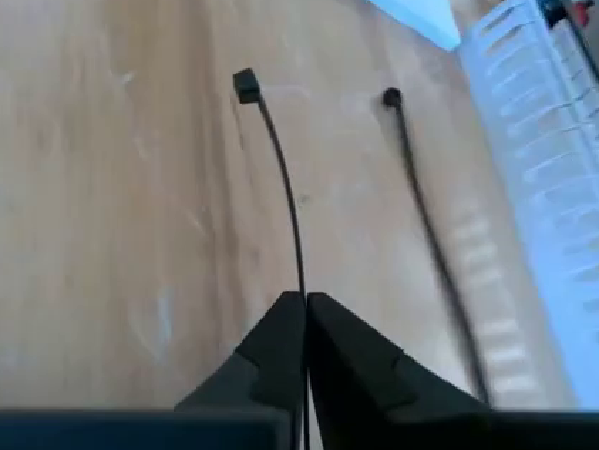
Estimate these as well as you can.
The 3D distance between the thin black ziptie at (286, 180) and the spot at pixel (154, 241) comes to 0.05 meters.
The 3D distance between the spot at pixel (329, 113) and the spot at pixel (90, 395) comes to 0.11 meters.
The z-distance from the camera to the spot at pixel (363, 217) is 0.15 meters.
